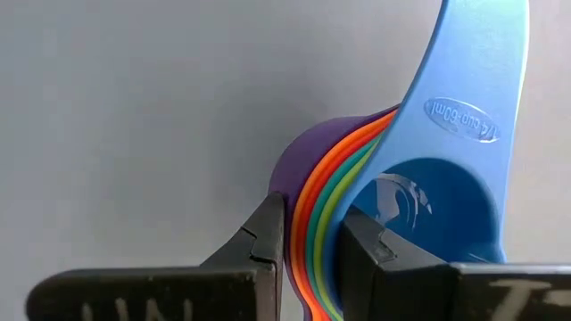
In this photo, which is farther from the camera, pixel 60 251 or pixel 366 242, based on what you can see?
pixel 60 251

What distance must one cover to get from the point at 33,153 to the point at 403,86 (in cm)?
17.9

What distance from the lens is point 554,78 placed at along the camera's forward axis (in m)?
0.179

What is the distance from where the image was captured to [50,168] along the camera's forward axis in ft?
0.406

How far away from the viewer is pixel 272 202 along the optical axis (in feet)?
0.313

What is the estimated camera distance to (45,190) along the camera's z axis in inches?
4.86

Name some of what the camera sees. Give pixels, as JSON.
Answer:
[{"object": "purple cup", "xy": [284, 174]}]

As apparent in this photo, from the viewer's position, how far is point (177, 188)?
0.135 metres

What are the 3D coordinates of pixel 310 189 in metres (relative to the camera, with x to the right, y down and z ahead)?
(0.007, 0.008, 0.082)

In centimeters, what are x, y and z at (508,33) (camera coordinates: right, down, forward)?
(6.8, -3.8, 8.6)

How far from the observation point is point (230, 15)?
138 millimetres

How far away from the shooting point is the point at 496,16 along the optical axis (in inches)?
3.34

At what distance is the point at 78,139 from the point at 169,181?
43 mm

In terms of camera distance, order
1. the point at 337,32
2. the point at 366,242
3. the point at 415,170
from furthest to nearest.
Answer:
1. the point at 337,32
2. the point at 415,170
3. the point at 366,242

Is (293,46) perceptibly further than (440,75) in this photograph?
Yes

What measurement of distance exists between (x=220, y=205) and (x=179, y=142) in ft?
0.116

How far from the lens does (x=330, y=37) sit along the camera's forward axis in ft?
0.486

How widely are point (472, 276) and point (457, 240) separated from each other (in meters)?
0.076
